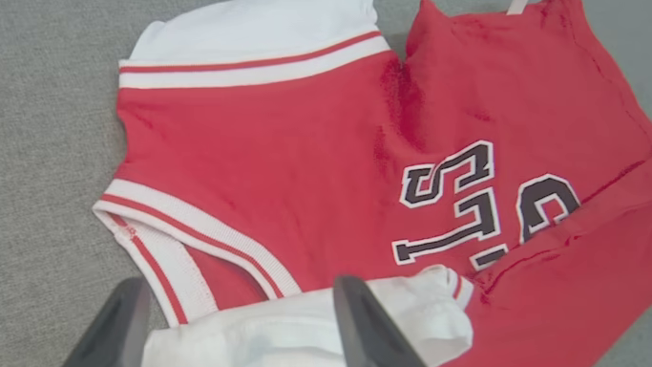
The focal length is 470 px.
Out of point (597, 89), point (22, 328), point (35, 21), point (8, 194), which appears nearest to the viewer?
point (22, 328)

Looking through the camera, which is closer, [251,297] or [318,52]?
[251,297]

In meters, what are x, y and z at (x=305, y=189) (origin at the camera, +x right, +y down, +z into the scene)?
(-0.009, 0.003, 0.226)

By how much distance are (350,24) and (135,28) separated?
0.383 feet

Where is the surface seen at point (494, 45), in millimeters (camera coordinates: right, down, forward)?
(113, -92, 356)

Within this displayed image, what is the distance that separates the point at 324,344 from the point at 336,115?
4.95 inches

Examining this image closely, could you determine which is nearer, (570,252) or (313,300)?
(313,300)

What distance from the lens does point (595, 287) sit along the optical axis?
276 mm

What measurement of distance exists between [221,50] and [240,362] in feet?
0.50

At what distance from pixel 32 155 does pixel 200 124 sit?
0.247ft

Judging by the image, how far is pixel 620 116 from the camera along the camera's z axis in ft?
1.27

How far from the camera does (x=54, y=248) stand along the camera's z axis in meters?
0.17

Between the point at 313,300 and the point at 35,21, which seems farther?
the point at 35,21

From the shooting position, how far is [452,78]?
0.28m

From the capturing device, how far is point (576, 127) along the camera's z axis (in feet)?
1.17

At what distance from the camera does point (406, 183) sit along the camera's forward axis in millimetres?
246

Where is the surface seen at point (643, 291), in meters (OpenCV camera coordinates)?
(0.190, 0.066, 0.301)

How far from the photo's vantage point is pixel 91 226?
184 millimetres

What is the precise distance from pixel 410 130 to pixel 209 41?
113 mm

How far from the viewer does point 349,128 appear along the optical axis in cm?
25.3

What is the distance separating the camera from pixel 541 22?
1.306 feet

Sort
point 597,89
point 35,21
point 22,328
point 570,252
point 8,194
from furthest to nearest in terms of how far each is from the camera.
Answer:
point 597,89, point 570,252, point 35,21, point 8,194, point 22,328

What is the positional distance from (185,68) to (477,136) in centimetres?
16.5
